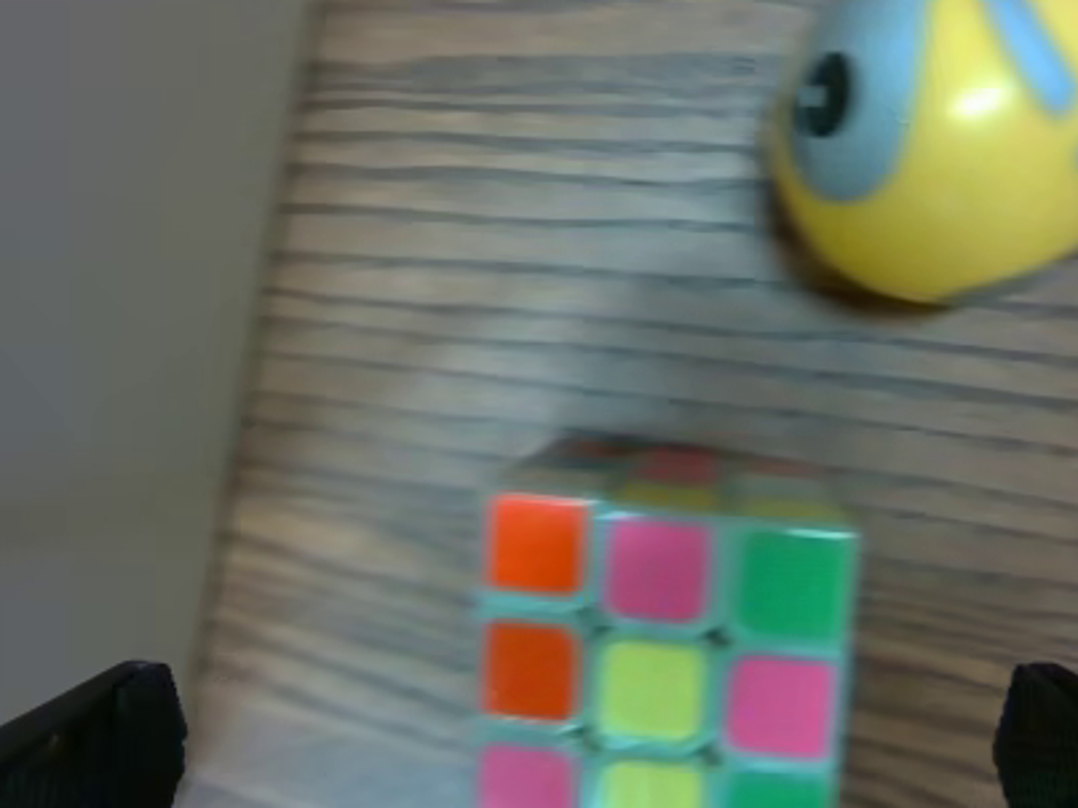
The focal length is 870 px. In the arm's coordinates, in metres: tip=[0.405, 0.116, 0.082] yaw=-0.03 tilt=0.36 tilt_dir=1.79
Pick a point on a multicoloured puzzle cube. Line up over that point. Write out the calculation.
Multicoloured puzzle cube: at (670, 557)
Where the gripper would land: (598, 609)
Gap right in the picture: about 0.011 m
Gap up in the picture: about 0.008 m
Picture right, in the arm's axes = (cos(yaw), sin(yaw)) = (cos(-0.03), sin(-0.03)) = (1.000, -0.030)
Picture up, in the arm's axes = (-sin(yaw), cos(yaw)) = (0.030, 1.000)
Move = gap right * picture right + gap up * picture up = 0.011 * (1.000, -0.030) + 0.008 * (0.030, 1.000) = (0.011, 0.008) m
Goal = tip + move = (0.405, 0.116) + (0.011, 0.008) = (0.416, 0.124) m
Distance to move = sqrt(0.011^2 + 0.008^2) = 0.014 m
Lined up already (within 0.02 m)? 0.014 < 0.02, so yes
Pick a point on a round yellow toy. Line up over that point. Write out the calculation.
Round yellow toy: at (966, 116)
Where the gripper would land: (598, 609)
Gap right in the picture: about 0.050 m
Gap up in the picture: about 0.071 m
Picture right, in the arm's axes = (cos(yaw), sin(yaw)) = (cos(-0.03), sin(-0.03)) = (1.000, -0.030)
Picture up, in the arm's axes = (-sin(yaw), cos(yaw)) = (0.030, 1.000)
Move = gap right * picture right + gap up * picture up = 0.050 * (1.000, -0.030) + 0.071 * (0.030, 1.000) = (0.052, 0.069) m
Goal = tip + move = (0.405, 0.116) + (0.052, 0.069) = (0.457, 0.185) m
Distance to move = sqrt(0.052^2 + 0.069^2) = 0.086 m
Lined up already (within 0.02 m)? 0.086 >= 0.02, so no
